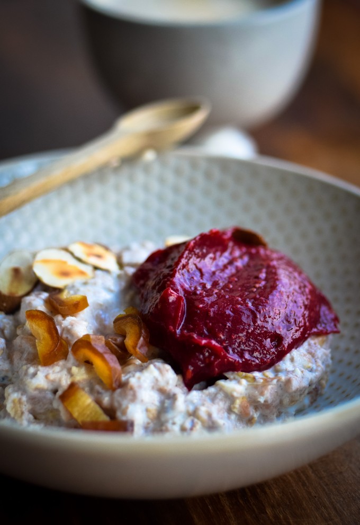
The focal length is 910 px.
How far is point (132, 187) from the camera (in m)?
0.35
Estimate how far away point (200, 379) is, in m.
0.25
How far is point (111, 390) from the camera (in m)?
0.24
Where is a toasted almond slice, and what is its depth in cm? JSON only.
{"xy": [60, 268], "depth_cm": 28.2}
